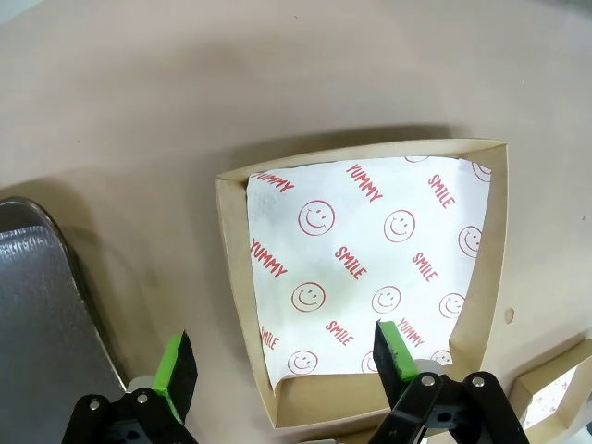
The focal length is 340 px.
Looking at this photo, what's the depth of the empty box at (231,277)?
I'd estimate 5.7 inches.
How far does the camera sit from pixel (269,337)?
Pixel (269,337) sits about 7.1 inches away.
Pixel (133,31) — depth?
Its depth is about 5.1 inches.
how far away is pixel (378,248) from the camera in this shot
It's about 6.9 inches away.
